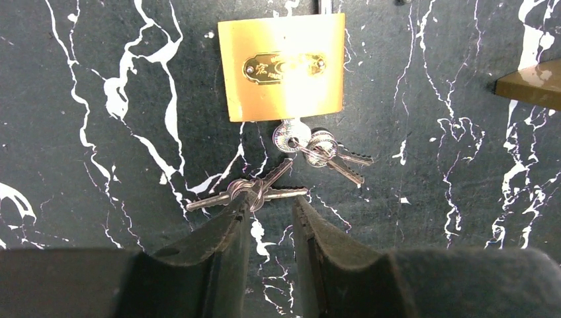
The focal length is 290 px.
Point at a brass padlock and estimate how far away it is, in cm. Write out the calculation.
Location: (283, 52)
Endpoints: (223, 72), (342, 63)
Size in the image = sqrt((342 - 223)**2 + (72 - 63)**2) = 119 px
True size ~ 5.5 cm
Distance from the camera = focal length * true size / size in the image = 290 * 5.5 / 119 = 13.4 cm
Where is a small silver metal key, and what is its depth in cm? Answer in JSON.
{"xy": [333, 160], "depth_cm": 16.7}
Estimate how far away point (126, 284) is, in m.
0.033
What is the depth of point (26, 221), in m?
0.169
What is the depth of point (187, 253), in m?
0.070
